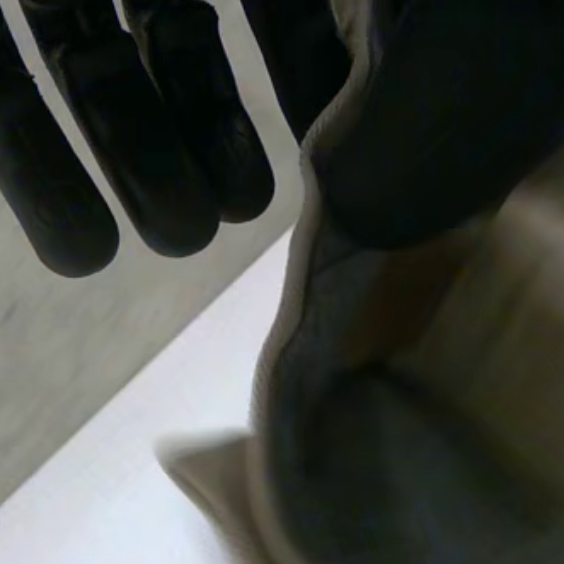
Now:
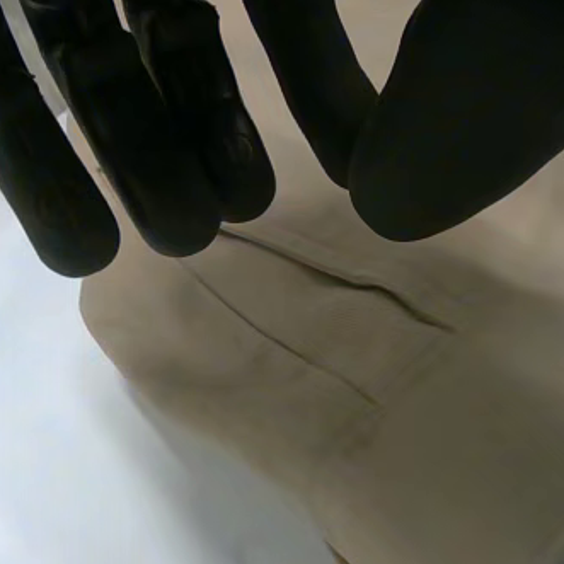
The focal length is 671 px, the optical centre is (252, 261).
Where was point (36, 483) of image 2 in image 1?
out of view
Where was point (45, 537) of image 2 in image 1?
out of view
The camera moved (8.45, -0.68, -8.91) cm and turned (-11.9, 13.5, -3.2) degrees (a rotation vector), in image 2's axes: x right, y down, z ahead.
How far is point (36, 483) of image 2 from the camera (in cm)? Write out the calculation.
Same point in image 1: out of view, so can't triangulate
Depth ≈ 31.1 cm
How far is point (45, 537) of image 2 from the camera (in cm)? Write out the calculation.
Same point in image 1: out of view, so can't triangulate
Depth ≈ 28.9 cm
